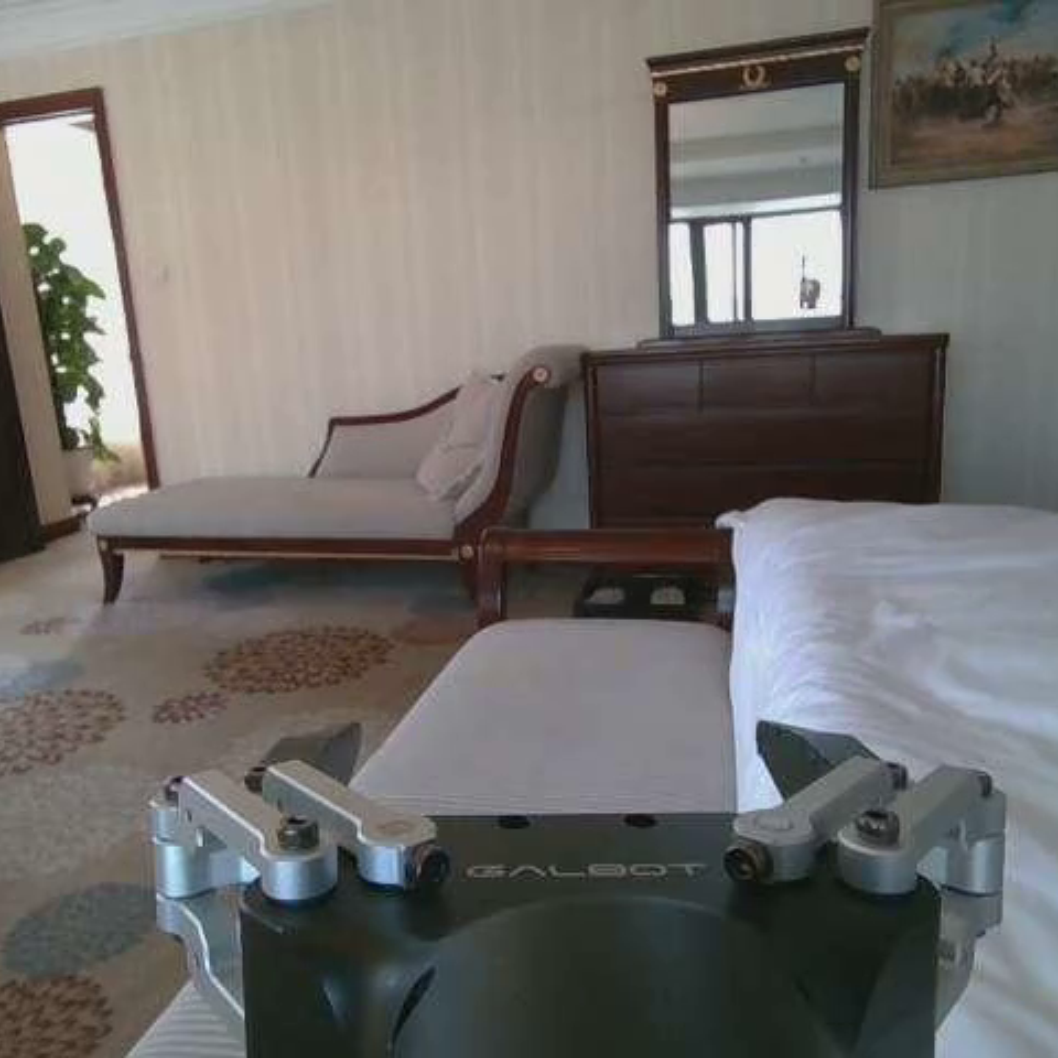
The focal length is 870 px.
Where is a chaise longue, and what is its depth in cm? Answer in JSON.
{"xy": [360, 505], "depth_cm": 310.1}
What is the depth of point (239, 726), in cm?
227.9
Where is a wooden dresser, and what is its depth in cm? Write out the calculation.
Position in the image: (702, 428)
Edges: (589, 439), (943, 416)
Size in the image = √((943 − 589)² + (439 − 416)²) = 355 px
Real size ≈ 115.9 cm
Distance from the camera = focal length × real size / size in the image = 870 × 115.9 / 355 = 284.0 cm
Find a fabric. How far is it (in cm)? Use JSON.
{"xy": [241, 508], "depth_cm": 321.3}
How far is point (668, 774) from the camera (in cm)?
102.3
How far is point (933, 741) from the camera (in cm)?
69.7
